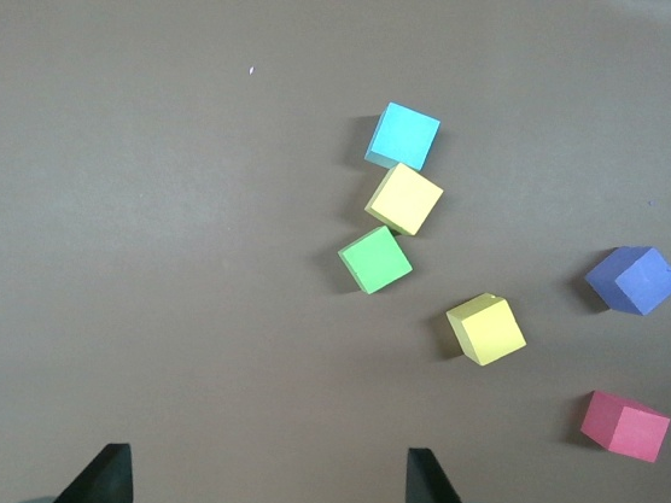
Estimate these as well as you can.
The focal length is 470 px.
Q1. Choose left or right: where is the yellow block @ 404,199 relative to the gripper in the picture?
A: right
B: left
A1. A: right

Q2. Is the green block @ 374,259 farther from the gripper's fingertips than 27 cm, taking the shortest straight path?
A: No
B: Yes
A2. B: Yes

